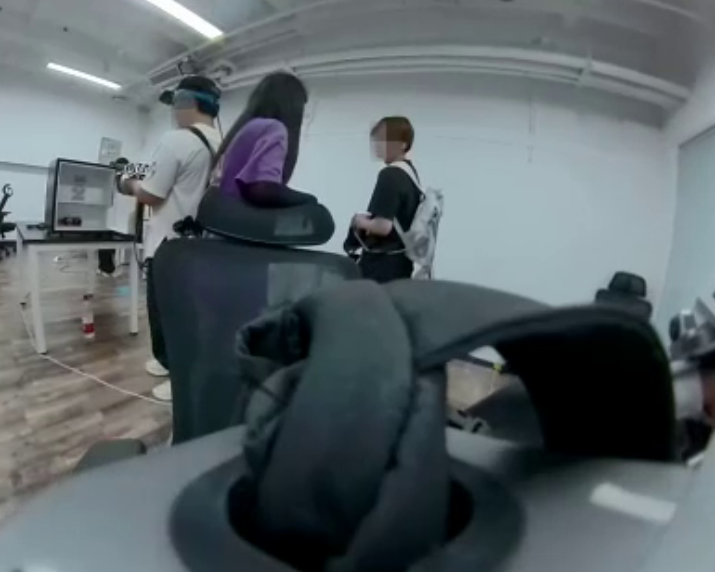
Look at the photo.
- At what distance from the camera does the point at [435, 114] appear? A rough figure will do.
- Looks like 2.6m.
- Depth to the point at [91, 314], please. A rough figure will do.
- I'd say 1.6m.
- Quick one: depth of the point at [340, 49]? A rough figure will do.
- 2.7m, roughly.
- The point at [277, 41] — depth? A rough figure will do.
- Its depth is about 2.9m.
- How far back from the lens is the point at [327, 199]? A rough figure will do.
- It's about 3.2m away.
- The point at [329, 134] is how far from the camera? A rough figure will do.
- Looks like 3.1m.
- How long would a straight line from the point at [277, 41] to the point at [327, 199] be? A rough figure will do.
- They're about 2.4m apart.
